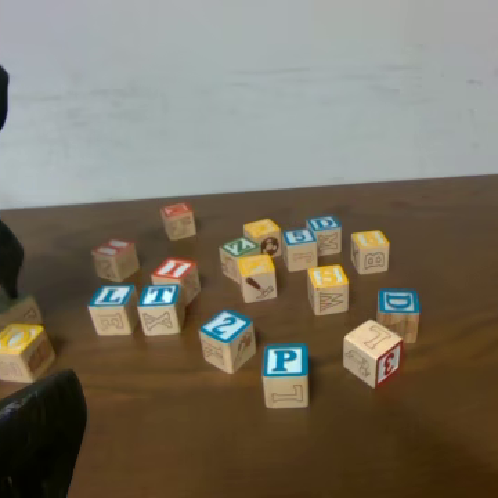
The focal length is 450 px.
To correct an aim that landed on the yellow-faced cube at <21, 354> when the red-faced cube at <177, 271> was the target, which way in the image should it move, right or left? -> Right
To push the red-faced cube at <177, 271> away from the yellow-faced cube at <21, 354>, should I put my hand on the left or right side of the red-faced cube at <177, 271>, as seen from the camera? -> Left
